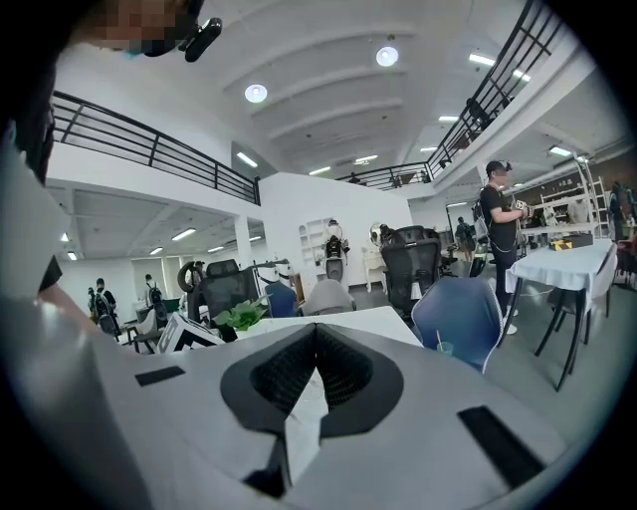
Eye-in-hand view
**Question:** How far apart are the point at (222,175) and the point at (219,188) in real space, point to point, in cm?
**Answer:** Somewhere around 38.5 centimetres.

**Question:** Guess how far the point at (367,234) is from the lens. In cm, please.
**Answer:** The camera is 327.3 centimetres from the point at (367,234).

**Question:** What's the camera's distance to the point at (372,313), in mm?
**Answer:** Estimated at 634 millimetres.

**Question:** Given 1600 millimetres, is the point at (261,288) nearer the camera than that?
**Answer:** No.

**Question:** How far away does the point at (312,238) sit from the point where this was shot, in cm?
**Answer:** That's 356.8 centimetres.

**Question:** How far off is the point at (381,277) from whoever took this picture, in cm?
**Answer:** It's 312.9 centimetres away.

